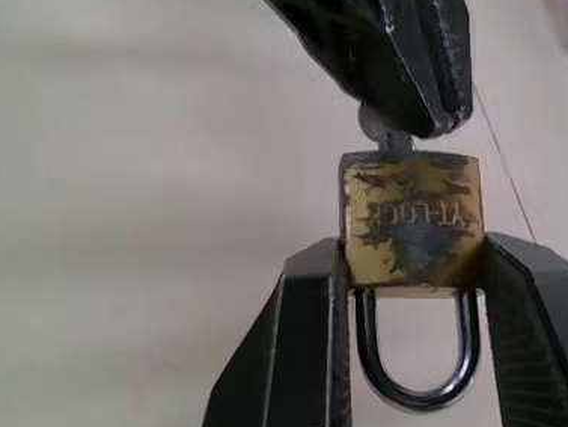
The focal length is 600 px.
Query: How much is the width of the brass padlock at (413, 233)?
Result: 23 mm
